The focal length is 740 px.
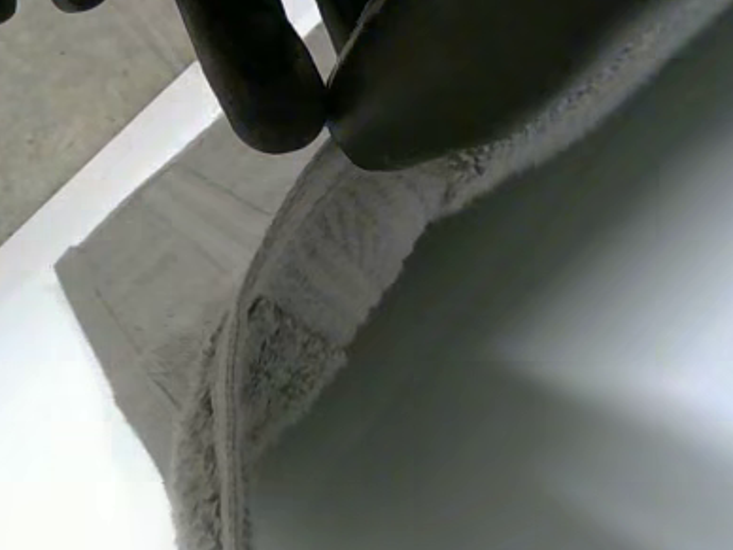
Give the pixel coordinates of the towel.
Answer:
(293,305)

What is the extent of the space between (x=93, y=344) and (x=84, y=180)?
1.054 feet

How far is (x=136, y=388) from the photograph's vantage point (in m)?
0.305

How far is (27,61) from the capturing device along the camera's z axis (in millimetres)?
629

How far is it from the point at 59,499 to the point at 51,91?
479mm

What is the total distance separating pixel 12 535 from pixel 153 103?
489mm

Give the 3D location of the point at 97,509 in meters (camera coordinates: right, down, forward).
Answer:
(-0.095, 0.083, 0.260)

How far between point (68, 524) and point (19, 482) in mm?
53

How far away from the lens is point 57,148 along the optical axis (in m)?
0.660

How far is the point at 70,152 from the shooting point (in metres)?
0.667

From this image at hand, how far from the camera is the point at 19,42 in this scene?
0.622 m

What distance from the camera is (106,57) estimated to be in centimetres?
66.7

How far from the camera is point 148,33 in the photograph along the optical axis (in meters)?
0.683

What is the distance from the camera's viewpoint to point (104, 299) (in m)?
0.389

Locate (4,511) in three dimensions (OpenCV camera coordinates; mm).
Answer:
(-146, 96, 293)

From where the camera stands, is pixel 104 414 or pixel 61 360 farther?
pixel 61 360
